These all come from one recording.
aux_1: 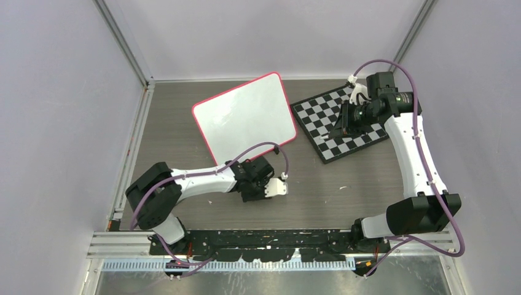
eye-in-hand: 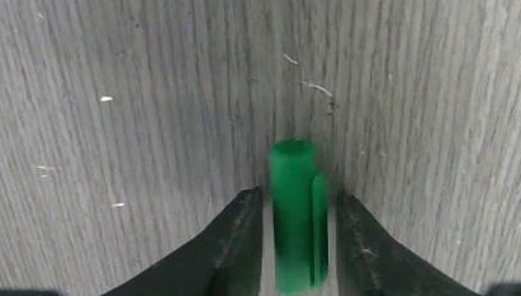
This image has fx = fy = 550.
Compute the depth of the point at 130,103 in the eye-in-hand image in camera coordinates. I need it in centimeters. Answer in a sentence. The point at 130,103 in the eye-in-hand image sits about 14.4 cm away.
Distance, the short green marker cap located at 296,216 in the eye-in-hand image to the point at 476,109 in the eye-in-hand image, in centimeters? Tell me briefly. Looks like 5.2 cm.
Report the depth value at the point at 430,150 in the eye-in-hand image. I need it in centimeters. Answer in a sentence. The camera is 13.6 cm from the point at 430,150 in the eye-in-hand image.
